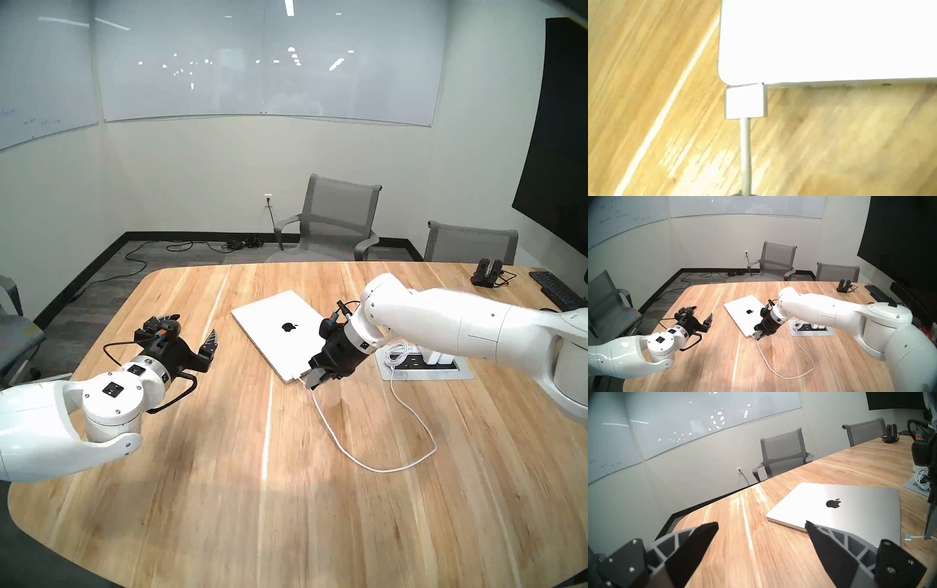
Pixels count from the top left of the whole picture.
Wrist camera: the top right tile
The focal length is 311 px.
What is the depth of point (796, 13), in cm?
13.1
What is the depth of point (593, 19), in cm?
22.5
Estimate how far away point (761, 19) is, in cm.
13.8
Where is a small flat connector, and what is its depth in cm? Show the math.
Pixel: (746, 102)
Opposite edges: (744, 85), (747, 118)
Span in the image = √((747 − 744)² + (118 − 85)²) = 33 px
True span ≈ 1.3 cm
Depth = focal length × true span ÷ span in the image = 311 × 1.3 ÷ 33 = 12.3 cm
